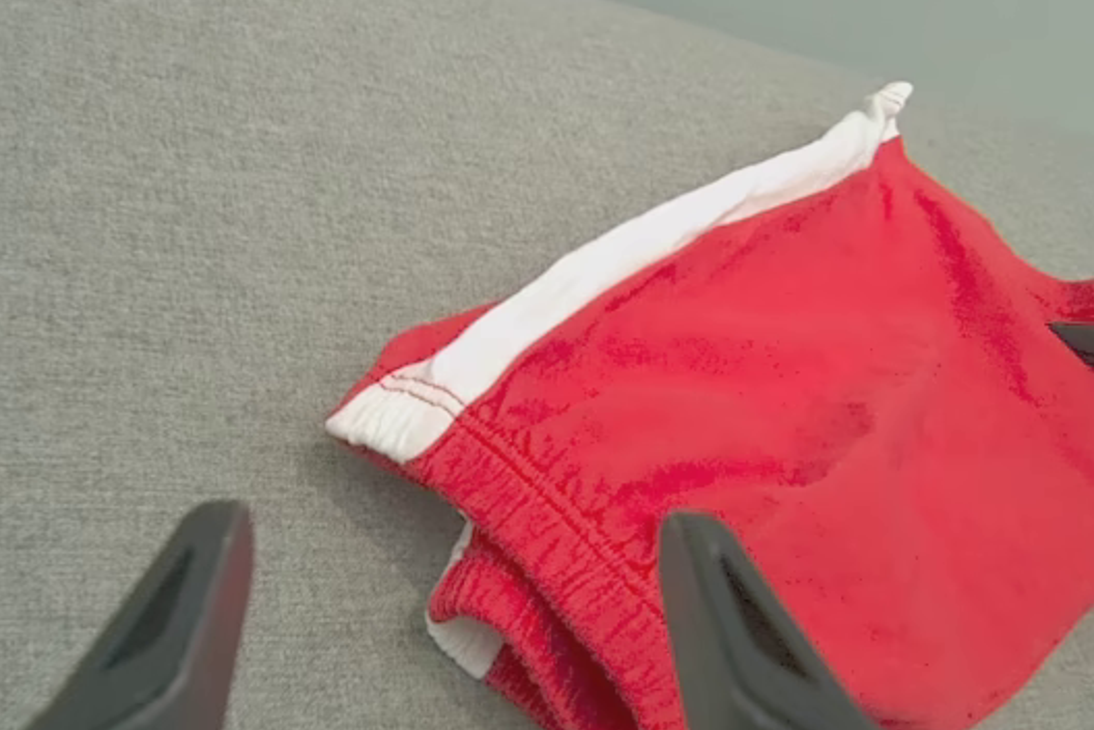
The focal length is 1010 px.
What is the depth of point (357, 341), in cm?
24.2
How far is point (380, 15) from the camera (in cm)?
31.6
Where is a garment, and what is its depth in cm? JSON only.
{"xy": [788, 368], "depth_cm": 26.3}
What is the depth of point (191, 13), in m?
0.283
